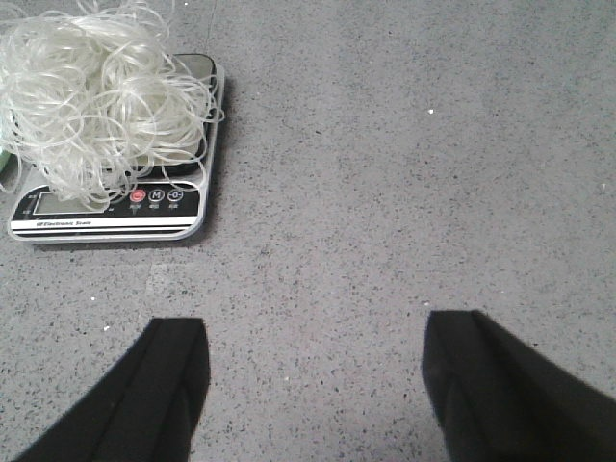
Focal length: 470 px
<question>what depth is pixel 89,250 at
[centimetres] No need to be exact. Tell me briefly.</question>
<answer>The distance from the camera to pixel 89,250 is 37 centimetres.</answer>
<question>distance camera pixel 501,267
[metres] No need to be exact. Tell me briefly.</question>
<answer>The depth of pixel 501,267 is 0.34 metres.</answer>
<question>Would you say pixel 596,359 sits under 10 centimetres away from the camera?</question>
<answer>nope</answer>
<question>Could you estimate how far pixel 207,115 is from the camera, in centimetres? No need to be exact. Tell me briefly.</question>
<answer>Pixel 207,115 lies at roughly 40 centimetres from the camera.</answer>
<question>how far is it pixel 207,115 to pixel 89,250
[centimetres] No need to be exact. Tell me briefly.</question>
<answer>The distance separating pixel 207,115 and pixel 89,250 is roughly 14 centimetres.</answer>
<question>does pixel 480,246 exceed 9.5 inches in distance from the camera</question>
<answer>yep</answer>
